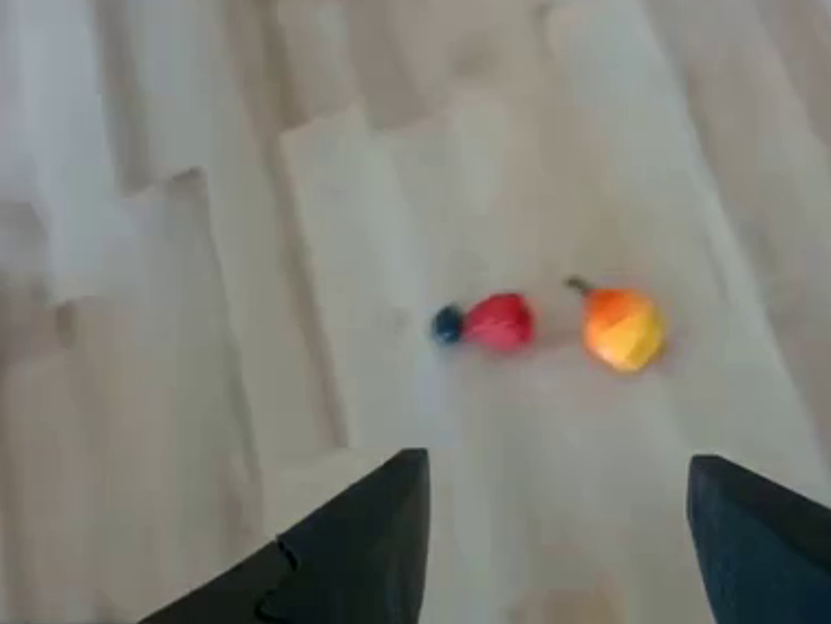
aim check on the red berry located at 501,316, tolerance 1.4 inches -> Yes
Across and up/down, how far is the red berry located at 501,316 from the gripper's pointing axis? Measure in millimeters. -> 9 left and 23 down
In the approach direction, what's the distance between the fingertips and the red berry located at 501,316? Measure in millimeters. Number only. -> 166
